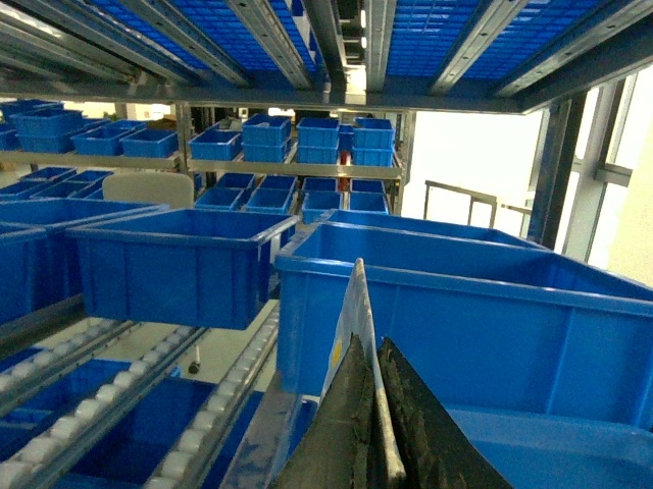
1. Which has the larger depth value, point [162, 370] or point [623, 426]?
point [162, 370]
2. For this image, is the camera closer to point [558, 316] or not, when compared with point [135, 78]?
yes
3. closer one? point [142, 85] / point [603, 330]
point [603, 330]
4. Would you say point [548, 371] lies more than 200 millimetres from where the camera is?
yes
